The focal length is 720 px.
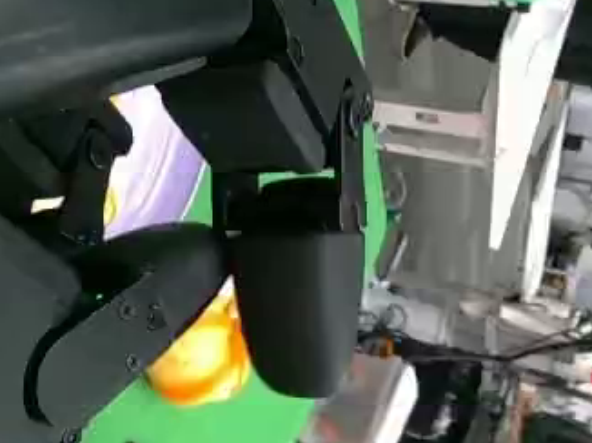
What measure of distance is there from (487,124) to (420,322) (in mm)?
1647

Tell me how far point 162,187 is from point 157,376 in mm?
123

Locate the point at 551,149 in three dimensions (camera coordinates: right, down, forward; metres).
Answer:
(0.869, -0.246, 2.482)

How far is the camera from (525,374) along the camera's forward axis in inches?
117.00

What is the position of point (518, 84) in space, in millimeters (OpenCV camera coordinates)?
(414, -257, 1355)

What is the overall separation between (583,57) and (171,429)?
8.433ft

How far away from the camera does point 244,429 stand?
61.5 centimetres

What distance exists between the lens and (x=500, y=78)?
121.5 centimetres

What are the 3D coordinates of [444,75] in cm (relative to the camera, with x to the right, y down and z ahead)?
(72.6, -72.3, 357.1)

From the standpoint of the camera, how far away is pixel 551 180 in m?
2.681

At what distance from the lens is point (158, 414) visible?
0.481 m

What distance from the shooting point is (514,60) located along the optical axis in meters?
1.257

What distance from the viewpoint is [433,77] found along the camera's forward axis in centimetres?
357.2

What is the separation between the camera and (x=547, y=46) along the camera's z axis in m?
1.577

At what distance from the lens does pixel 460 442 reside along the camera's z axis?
120.68 inches
